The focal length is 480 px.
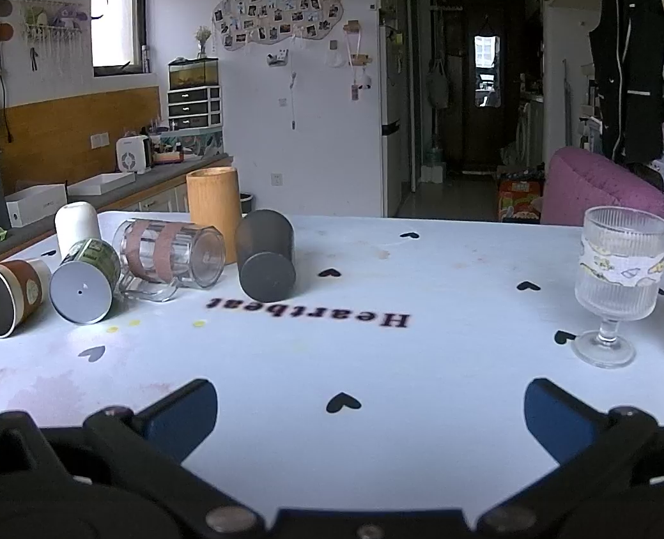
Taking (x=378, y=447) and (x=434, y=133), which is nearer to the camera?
(x=378, y=447)

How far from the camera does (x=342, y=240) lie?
0.670 meters

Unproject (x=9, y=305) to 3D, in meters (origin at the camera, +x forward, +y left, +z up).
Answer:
(0.435, 0.355, -0.040)

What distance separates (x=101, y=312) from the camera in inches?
18.29

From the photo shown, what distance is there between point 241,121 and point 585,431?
324.0 cm

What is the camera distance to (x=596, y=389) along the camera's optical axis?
1.026ft

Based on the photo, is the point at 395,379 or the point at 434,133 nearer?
the point at 395,379

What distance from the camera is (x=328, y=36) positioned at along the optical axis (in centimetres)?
272.6

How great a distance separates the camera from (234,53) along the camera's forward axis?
292.6 cm

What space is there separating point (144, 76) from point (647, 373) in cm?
344.2

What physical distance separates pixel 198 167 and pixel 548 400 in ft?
9.440

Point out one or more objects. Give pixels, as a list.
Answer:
- stemmed glass (615, 280)
- brown-band cup (7, 294)

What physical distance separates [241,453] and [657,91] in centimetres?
105.6

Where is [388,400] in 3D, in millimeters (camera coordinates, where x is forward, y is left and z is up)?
(334, -40, -95)

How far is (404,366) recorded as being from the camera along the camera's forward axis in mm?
373

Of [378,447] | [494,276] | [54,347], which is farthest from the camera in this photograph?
[494,276]

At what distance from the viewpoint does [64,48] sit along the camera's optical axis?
223.2cm

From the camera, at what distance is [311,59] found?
2.807m
